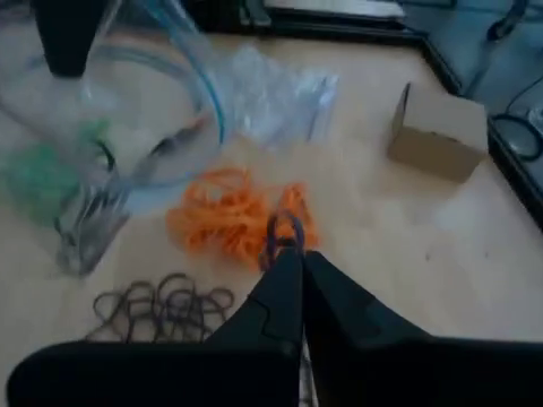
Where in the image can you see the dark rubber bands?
(165, 308)

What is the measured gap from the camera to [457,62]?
236.3cm

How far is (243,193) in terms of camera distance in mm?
380

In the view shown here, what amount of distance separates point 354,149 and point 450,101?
14.6 cm

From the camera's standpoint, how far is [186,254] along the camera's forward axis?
344 mm

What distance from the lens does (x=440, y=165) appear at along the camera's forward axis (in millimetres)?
463

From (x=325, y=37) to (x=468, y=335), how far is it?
52.2cm

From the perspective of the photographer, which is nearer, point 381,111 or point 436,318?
point 436,318

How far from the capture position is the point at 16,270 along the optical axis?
1.010ft

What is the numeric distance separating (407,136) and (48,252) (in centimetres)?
40.7

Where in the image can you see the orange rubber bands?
(234, 215)

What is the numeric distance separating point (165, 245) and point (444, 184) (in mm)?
343

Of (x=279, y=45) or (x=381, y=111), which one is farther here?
(x=279, y=45)

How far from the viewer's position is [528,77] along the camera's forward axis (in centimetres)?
238.4

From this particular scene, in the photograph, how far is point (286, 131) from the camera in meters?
0.477

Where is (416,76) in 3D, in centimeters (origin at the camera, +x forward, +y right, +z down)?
(62.1, 24.3, -21.3)

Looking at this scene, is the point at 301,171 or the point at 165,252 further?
the point at 301,171

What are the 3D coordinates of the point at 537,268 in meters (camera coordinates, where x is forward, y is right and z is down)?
(0.403, 0.289, 0.071)

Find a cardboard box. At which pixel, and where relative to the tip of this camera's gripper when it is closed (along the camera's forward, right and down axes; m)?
(439,133), offset (0.331, 0.192, -0.102)

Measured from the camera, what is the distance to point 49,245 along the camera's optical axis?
327 millimetres
